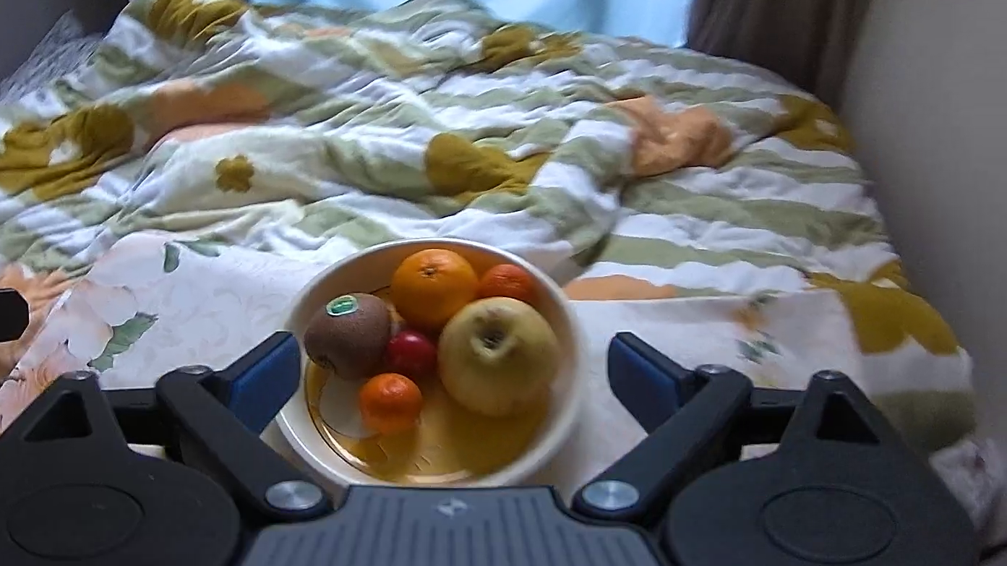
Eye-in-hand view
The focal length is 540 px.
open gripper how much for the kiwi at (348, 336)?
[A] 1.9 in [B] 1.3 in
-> [A]
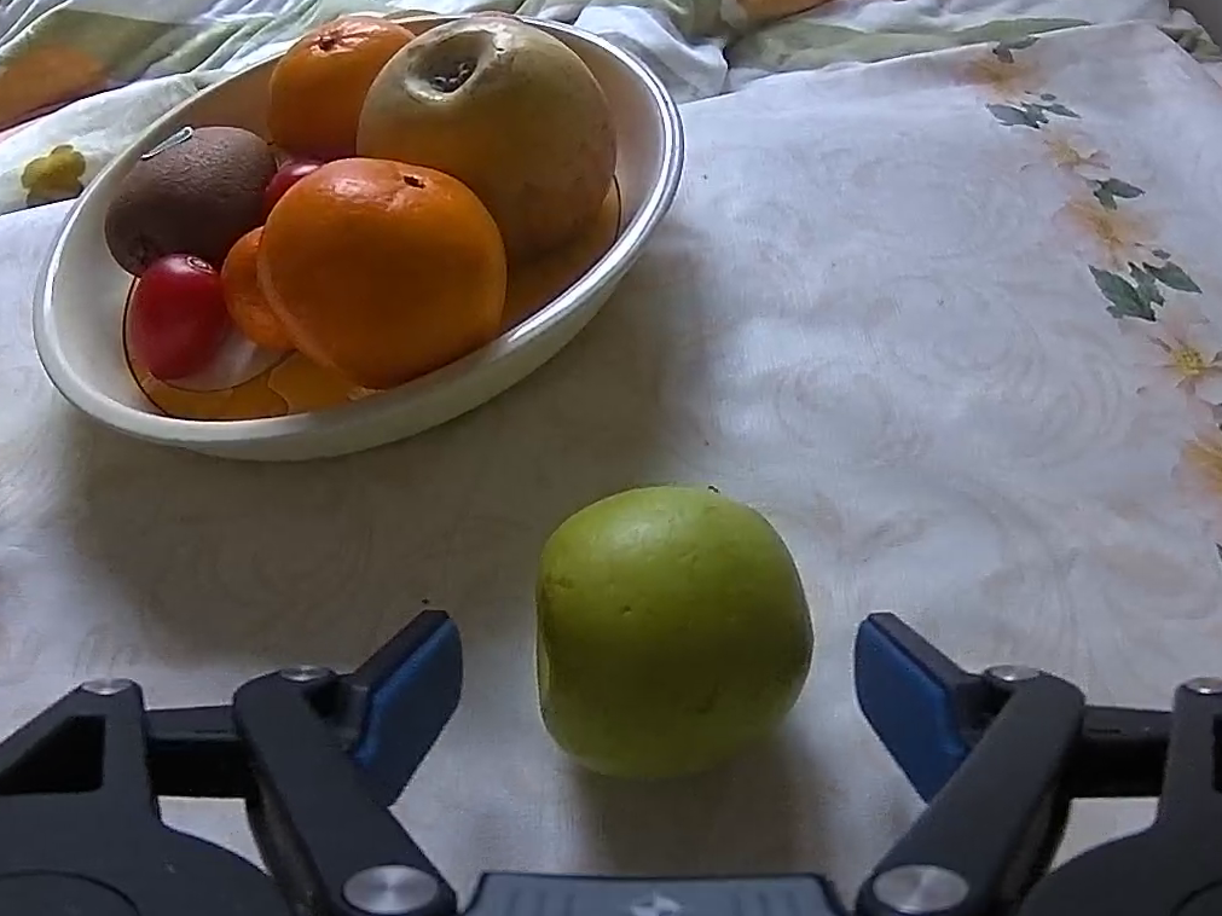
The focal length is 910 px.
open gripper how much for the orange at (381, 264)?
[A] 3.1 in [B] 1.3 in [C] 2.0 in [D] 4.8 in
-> [C]
